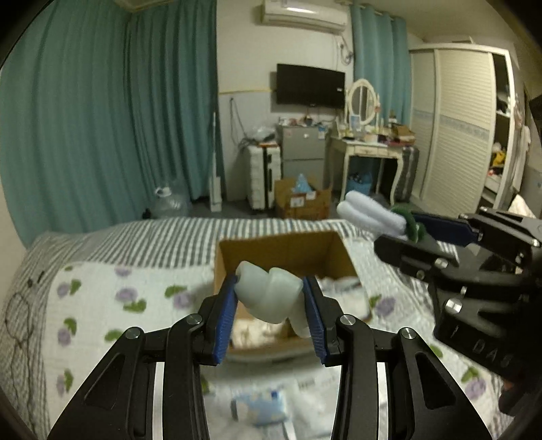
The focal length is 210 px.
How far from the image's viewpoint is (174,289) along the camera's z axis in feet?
1.197

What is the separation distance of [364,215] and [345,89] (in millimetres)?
2218

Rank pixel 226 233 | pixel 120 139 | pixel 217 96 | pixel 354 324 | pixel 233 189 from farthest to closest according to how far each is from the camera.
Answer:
pixel 233 189, pixel 217 96, pixel 120 139, pixel 226 233, pixel 354 324

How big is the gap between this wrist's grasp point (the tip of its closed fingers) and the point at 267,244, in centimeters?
22.9

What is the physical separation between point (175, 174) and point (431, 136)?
2819 mm

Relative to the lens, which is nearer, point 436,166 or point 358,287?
point 358,287

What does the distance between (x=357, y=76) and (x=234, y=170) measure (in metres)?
1.671

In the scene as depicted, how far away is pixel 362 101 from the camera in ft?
5.800

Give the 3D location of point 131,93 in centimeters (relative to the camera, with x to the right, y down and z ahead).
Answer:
(-130.4, -127.0, 135.9)

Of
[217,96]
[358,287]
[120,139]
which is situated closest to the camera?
[358,287]

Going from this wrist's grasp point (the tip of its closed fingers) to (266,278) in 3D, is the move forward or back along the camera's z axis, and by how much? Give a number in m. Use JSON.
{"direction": "back", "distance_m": 0.020}

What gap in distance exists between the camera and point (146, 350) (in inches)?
2.28

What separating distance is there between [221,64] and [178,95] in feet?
1.631

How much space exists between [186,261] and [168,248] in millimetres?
67

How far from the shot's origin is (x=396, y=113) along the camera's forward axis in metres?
1.852

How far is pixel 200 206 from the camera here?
6.842 ft

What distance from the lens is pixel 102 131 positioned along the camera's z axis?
1.069 meters

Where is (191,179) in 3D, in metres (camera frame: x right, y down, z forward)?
(-0.790, -0.487, 2.003)

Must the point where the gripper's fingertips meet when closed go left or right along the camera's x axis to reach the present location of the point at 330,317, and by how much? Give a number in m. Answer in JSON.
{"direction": "right", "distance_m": 0.027}

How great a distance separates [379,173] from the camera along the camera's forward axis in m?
2.170

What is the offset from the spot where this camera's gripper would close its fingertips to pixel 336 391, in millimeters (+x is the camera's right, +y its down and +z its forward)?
(91, 186, 76)

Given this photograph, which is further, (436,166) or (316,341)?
(436,166)

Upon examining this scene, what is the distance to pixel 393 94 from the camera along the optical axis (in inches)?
67.81

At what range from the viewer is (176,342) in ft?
0.199

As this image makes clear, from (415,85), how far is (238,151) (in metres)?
2.290

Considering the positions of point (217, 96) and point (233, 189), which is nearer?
point (217, 96)

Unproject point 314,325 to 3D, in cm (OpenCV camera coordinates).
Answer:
(2.1, 4.5, 8.6)
